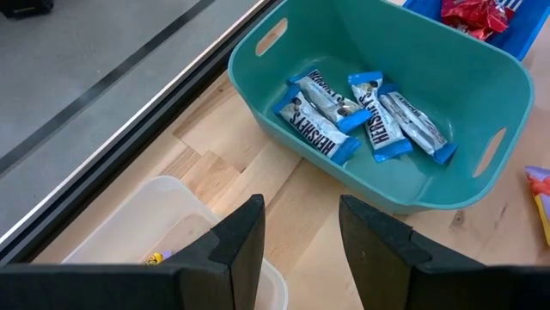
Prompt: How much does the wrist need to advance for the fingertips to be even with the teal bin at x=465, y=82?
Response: Approximately 5.8 in.

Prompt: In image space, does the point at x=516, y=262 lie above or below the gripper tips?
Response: Below.

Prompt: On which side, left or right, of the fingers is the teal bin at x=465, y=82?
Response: Right.

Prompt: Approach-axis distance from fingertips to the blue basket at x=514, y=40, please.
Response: Approximately 7.9 in.

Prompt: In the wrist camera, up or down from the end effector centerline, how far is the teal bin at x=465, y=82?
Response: Up 1.4 in.

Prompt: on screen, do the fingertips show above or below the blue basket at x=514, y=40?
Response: Below.

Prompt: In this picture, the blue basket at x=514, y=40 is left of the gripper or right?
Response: Right.

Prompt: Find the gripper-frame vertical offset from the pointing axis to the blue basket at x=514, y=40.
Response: Up 2.8 in.

